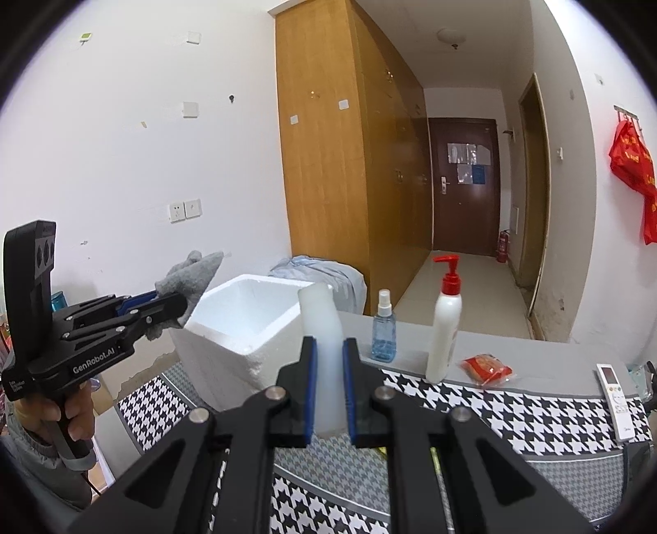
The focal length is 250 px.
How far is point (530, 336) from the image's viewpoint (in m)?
1.425

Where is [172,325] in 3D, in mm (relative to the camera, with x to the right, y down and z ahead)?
(-129, 38, 176)

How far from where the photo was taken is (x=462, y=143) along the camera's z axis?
2842mm

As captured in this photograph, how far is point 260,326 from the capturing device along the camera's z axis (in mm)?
431

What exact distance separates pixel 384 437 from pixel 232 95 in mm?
1610

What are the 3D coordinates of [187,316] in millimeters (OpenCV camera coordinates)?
(-117, 30, 184)

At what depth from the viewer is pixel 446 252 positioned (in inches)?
137.67

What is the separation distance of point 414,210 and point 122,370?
2695 mm

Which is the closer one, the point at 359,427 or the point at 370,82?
the point at 359,427

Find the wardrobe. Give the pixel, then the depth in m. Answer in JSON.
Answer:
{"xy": [350, 163], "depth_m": 1.326}

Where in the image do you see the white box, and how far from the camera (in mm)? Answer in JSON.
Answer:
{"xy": [242, 325], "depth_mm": 412}

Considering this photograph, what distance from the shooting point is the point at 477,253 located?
3.306 m

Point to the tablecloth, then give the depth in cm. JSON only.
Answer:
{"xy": [513, 411], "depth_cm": 25.6}

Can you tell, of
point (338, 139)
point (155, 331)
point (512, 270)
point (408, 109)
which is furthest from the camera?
point (512, 270)

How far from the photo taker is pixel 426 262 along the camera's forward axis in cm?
315.2

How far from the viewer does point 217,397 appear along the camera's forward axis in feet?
0.954

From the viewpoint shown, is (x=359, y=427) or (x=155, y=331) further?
(x=155, y=331)

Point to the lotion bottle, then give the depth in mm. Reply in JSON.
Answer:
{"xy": [443, 341], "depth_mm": 320}

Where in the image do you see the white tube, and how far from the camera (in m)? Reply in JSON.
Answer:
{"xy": [325, 360], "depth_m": 0.118}

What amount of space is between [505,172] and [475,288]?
1886 millimetres

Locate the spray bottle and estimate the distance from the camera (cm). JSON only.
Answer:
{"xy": [384, 332], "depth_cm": 40.5}

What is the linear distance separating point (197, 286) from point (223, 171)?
1243 millimetres

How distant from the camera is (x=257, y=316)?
424 millimetres
